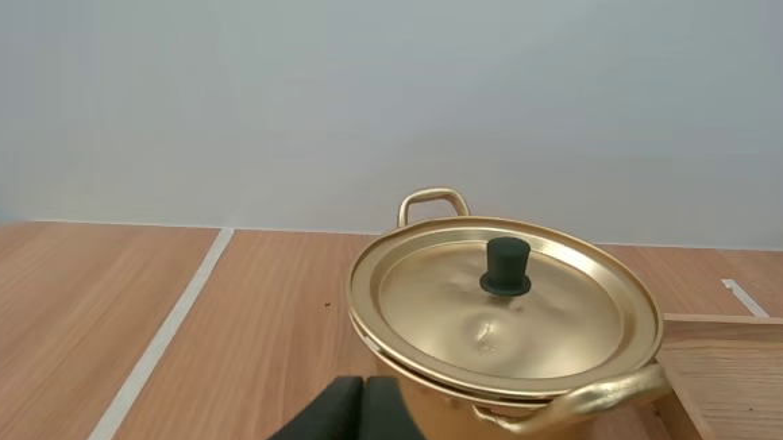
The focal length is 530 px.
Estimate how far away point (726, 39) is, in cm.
41.3
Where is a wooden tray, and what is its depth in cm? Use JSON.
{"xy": [753, 415], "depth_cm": 30.7}
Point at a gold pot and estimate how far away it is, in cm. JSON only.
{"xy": [513, 330], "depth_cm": 25.9}
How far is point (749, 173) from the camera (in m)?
0.47
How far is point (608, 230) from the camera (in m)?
0.50
